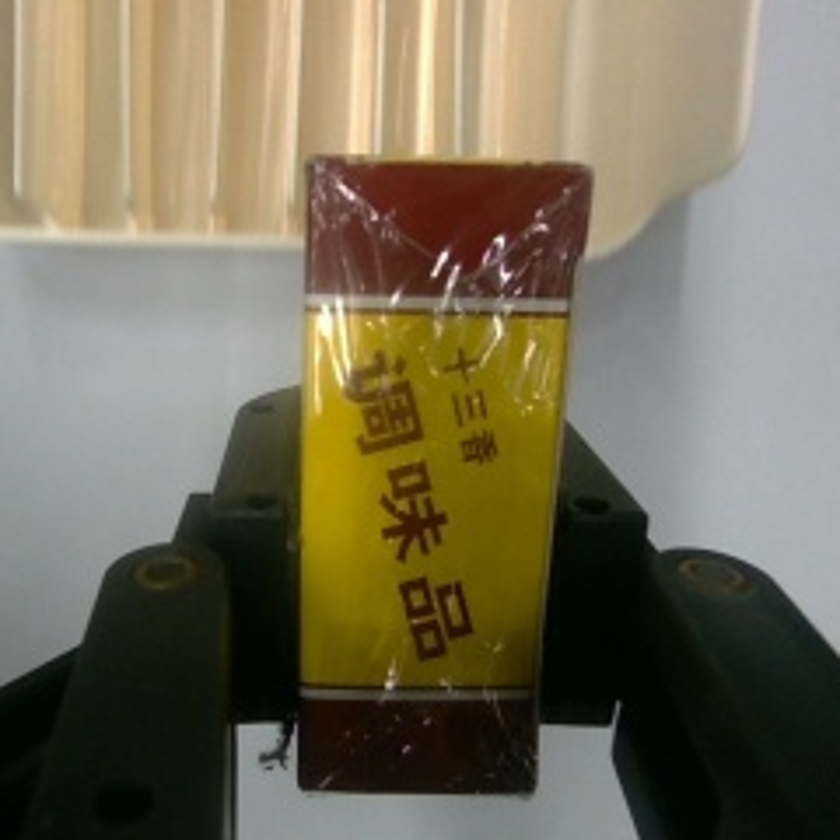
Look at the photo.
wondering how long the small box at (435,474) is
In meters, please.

0.065 m.

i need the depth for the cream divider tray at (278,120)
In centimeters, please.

27.7 cm.

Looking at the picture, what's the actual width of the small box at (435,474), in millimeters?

26 mm.

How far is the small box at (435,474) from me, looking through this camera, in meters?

0.076 m.

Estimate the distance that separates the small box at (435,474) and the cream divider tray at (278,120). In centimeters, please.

23.2 cm.

